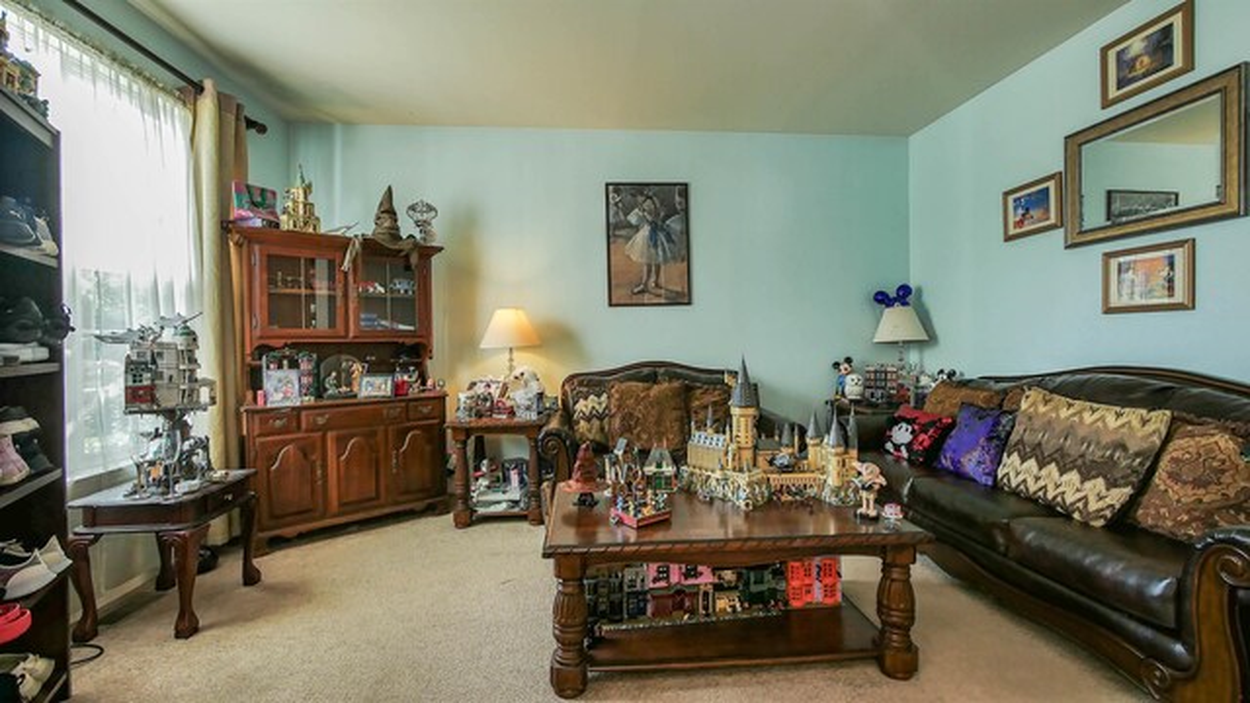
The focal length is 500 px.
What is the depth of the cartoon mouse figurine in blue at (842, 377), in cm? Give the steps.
Opposite edges: (843, 357), (843, 398)
Real span ≈ 32.0 cm
Span in pixels = 398 - 357 = 41 px
Depth = focal length * real span / span in pixels = 500 * 32.0 / 41 = 390.2 cm
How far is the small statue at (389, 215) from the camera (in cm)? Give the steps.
Opposite edges: (385, 188), (397, 245)
Real span ≈ 37.7 cm
Span in pixels = sqrt((397 - 385)^2 + (245 - 188)^2) = 58 px
Depth = focal length * real span / span in pixels = 500 * 37.7 / 58 = 325.0 cm
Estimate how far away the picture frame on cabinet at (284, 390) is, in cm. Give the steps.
Opposite edges: (262, 387), (300, 387)
Real span ≈ 21.5 cm
Span in pixels = 300 - 262 = 38 px
Depth = focal length * real span / span in pixels = 500 * 21.5 / 38 = 282.9 cm
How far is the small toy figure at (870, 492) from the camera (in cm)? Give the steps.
Opposite edges: (869, 461), (871, 519)
Real span ≈ 20.1 cm
Span in pixels = sqrt((871 - 869)^2 + (519 - 461)^2) = 58 px
Depth = focal length * real span / span in pixels = 500 * 20.1 / 58 = 173.3 cm
